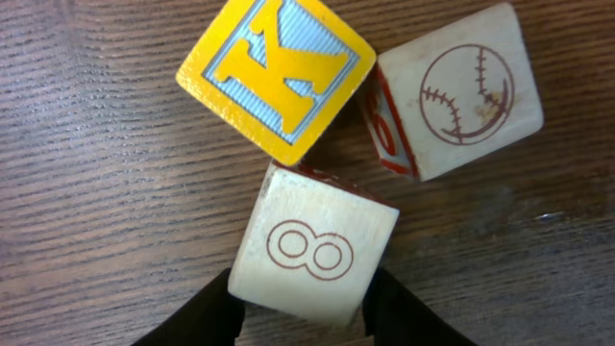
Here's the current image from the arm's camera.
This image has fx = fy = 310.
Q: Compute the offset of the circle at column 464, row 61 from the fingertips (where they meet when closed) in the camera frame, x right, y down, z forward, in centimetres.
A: 3.3, -5.7, -3.2
